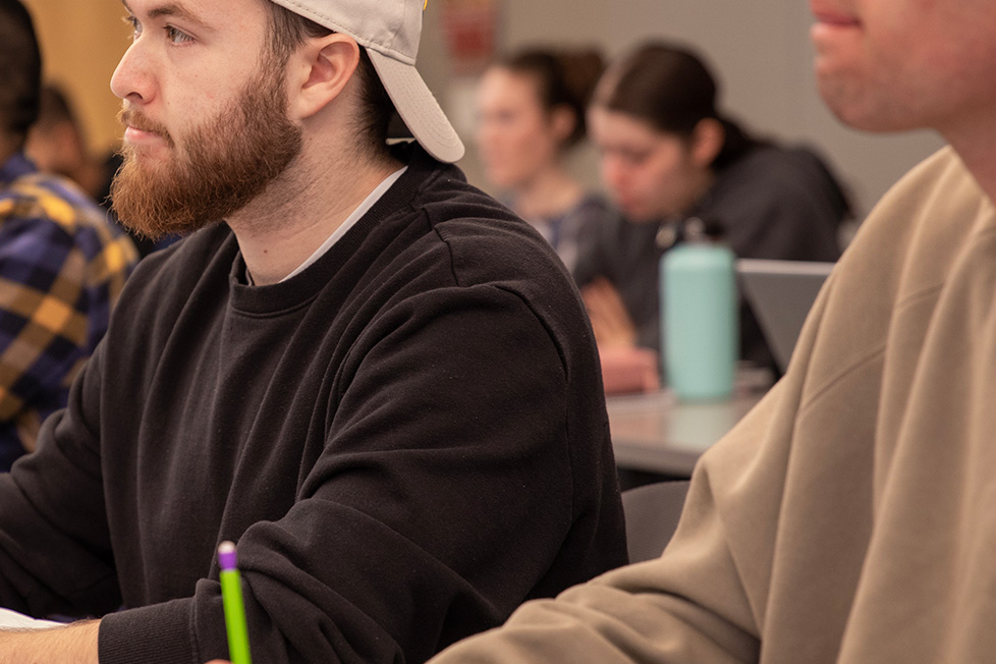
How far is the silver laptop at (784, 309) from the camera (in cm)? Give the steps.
Edge pixels: (780, 260), (780, 372)
True span ≈ 15.8 cm
Span in the image = 372 - 260 = 112 px
Focal length ≈ 1990 px
Depth = focal length × true span / span in the image = 1990 × 15.8 / 112 = 280.7 cm
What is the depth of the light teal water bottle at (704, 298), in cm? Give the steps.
Edge pixels: (699, 218), (698, 401)
True span ≈ 29.9 cm
Span in the image = √((699 - 698)² + (401 - 218)²) = 183 px
Depth = focal length × true span / span in the image = 1990 × 29.9 / 183 = 325.1 cm
